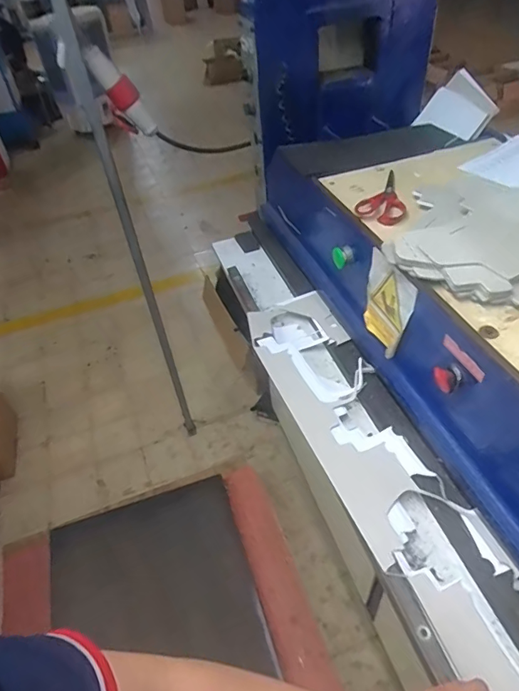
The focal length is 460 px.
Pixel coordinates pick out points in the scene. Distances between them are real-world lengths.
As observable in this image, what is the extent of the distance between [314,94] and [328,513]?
1.372 metres

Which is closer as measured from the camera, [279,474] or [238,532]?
[238,532]

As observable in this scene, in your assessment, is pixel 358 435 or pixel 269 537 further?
pixel 269 537

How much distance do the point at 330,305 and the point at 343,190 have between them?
0.248m

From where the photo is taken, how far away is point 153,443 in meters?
1.961

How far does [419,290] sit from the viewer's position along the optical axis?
0.667 metres

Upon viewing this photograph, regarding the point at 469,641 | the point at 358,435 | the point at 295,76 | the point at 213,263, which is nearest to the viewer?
the point at 469,641

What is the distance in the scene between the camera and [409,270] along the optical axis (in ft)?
2.187

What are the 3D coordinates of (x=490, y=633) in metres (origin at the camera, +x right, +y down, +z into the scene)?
(0.278, 0.348, 0.555)

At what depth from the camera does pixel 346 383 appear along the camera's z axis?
882 millimetres

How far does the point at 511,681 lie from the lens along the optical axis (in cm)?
52.6

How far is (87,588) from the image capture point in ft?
4.898

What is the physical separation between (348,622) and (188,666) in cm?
129.2

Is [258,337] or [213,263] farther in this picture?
[213,263]

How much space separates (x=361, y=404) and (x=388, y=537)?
10.12 inches

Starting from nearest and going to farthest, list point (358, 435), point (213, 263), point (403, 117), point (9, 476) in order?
point (358, 435) → point (403, 117) → point (9, 476) → point (213, 263)

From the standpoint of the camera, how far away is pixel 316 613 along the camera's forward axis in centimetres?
152.1

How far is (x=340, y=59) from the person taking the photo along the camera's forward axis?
1122mm

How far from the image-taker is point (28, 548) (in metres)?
1.387

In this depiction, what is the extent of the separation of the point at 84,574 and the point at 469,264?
1501 millimetres

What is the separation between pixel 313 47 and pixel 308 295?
557 millimetres

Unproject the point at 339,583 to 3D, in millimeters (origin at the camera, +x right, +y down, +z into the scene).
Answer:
(270, 807, 1559)

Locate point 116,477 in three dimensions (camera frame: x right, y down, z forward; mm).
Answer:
(-575, 532, 1859)
